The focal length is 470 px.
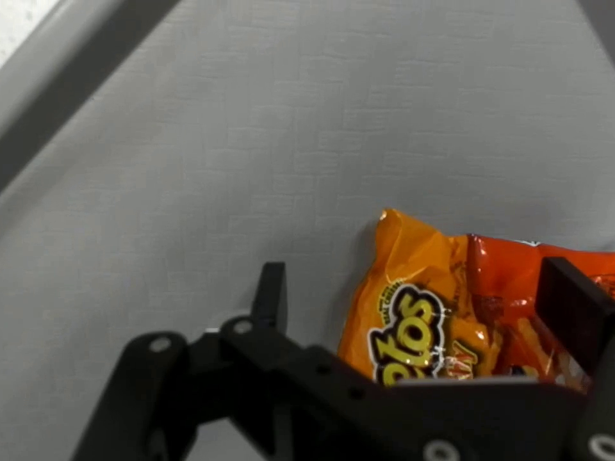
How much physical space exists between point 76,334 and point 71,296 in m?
0.018

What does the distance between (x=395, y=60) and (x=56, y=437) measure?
8.49 inches

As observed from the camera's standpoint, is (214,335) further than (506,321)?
No

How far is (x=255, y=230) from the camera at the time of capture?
18.2 cm

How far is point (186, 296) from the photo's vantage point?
0.628 ft

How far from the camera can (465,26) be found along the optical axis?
158 millimetres

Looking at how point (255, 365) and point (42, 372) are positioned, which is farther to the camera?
point (42, 372)

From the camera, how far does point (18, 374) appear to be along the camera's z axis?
0.200 metres

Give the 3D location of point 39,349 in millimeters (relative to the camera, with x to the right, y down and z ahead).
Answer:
(-109, 49, 196)

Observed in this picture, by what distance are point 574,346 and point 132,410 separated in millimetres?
119

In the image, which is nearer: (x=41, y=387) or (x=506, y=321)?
(x=506, y=321)

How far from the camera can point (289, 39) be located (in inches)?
6.13

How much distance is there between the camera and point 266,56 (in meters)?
0.157

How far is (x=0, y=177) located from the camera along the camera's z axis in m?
0.165

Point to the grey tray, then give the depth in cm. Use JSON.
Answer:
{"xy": [268, 141], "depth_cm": 16.9}

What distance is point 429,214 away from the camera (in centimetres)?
18.4

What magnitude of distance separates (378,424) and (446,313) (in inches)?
3.97

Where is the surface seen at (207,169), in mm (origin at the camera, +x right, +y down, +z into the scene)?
(-36, -22, 171)
